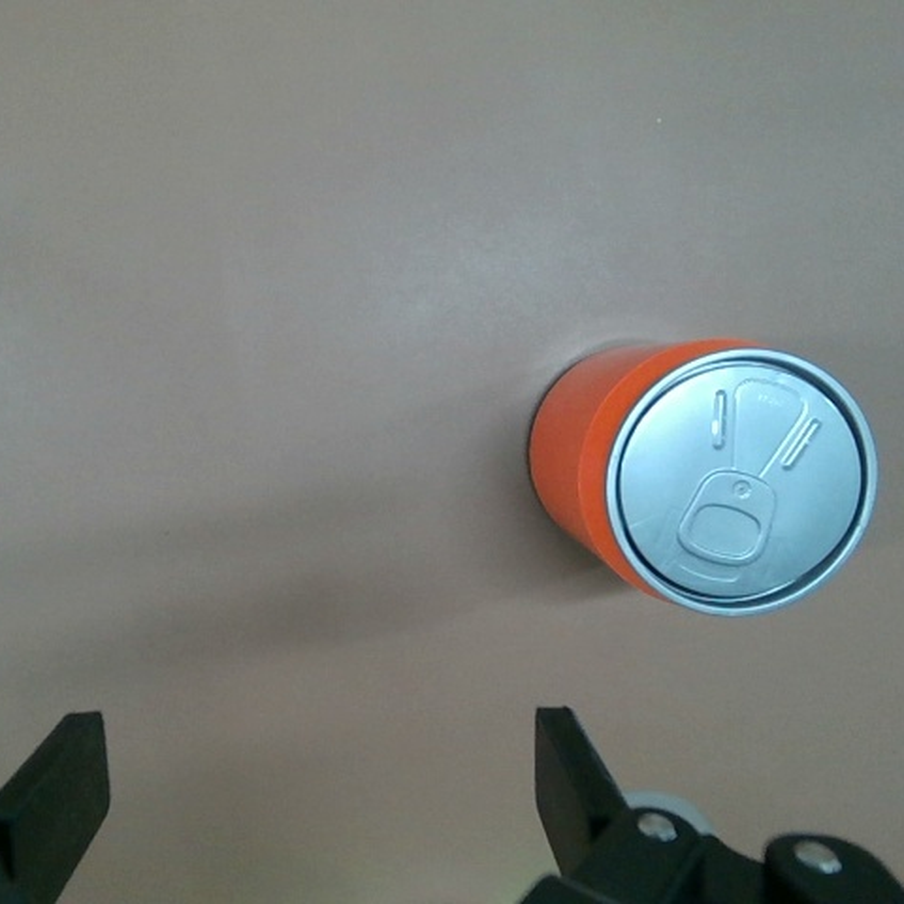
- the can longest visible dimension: 9 inches
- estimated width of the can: 6 inches
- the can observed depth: 17 inches
